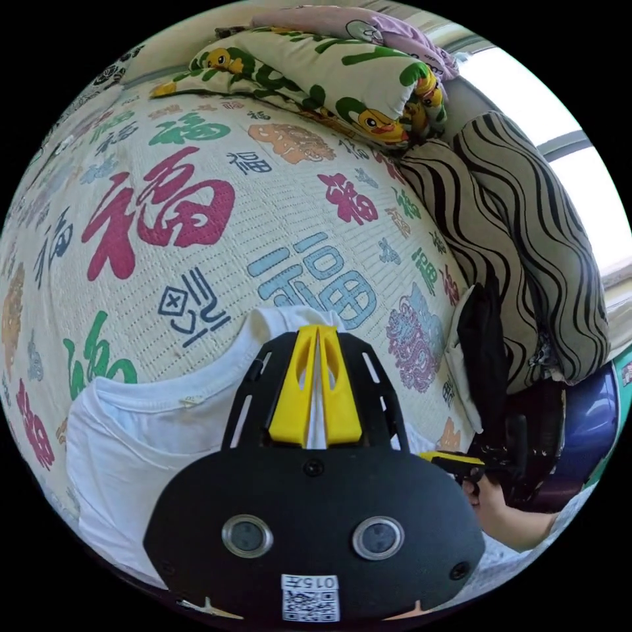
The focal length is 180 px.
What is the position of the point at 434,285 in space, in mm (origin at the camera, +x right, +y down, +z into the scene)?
(260, -81, 363)

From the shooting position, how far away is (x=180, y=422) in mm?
121

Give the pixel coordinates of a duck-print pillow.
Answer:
(316, 66)

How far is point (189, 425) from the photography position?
124 mm

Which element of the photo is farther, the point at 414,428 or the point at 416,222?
the point at 416,222

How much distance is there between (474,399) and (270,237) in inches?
20.76

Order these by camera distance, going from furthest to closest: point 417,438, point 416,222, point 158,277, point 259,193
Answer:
point 416,222
point 417,438
point 259,193
point 158,277

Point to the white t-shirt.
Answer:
[137,447]

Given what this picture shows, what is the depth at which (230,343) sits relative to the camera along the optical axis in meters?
0.16

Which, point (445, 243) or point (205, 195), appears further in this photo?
point (445, 243)

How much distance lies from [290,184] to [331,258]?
5.44 inches

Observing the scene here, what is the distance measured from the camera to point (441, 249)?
44.2 cm

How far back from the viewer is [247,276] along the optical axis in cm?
17.8

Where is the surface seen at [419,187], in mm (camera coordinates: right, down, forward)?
(314, -417, 432)

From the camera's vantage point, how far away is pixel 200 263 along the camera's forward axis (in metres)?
0.16

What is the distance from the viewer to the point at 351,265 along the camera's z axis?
248mm

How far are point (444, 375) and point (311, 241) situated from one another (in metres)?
0.35

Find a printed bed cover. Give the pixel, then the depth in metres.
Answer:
(197, 197), 0.163 metres

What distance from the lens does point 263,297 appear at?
182 millimetres
